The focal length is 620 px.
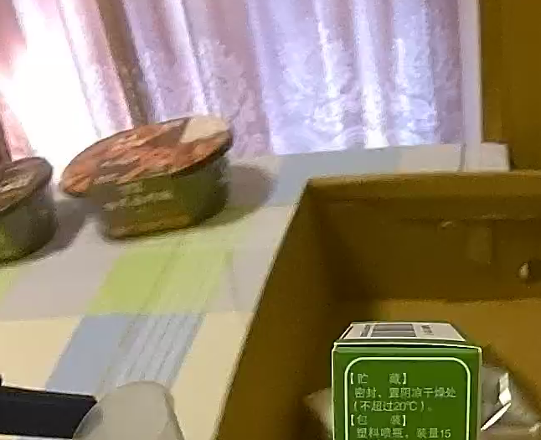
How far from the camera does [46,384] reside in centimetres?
57.4

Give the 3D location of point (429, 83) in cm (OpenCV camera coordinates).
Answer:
(39.9, -36.9, 159.2)

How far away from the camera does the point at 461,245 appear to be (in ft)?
1.60

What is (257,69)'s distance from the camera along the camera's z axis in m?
1.71

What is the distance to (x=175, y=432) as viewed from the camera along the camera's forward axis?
8.27 inches

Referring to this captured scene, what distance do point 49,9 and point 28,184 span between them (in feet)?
3.54

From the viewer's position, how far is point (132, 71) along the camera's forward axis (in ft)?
5.59

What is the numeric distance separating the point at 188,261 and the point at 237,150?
3.915 ft

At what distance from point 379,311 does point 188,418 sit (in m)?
0.19

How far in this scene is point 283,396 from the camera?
40.6cm

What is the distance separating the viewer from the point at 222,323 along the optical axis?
1.901 feet

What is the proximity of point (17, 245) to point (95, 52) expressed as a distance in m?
1.04

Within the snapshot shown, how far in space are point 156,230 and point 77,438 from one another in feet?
1.71

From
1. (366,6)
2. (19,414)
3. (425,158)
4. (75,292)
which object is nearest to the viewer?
(19,414)

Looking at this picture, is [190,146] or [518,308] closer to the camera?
[518,308]

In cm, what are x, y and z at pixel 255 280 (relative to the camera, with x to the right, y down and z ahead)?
(-1.5, 5.9, 62.0)

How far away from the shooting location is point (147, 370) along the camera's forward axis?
0.55 metres

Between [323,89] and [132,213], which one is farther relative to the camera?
[323,89]

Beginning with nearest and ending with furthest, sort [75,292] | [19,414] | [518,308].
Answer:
[19,414] < [518,308] < [75,292]

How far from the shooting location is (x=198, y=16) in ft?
5.32

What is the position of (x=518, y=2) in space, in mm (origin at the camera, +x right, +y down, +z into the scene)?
(259, -254, 634)

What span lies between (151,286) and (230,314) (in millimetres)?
113

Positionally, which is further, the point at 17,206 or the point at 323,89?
the point at 323,89
